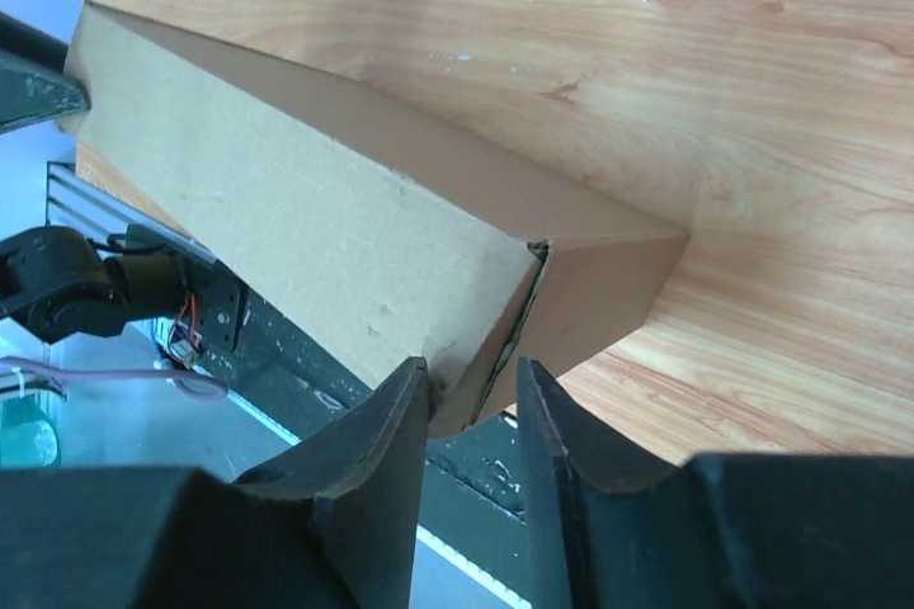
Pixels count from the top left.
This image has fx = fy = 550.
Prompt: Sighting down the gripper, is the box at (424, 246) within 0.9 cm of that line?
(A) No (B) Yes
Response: A

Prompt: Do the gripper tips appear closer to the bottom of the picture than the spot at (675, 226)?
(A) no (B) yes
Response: B

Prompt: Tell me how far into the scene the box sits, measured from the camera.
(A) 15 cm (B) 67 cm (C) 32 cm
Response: A

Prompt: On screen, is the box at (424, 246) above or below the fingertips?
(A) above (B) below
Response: A

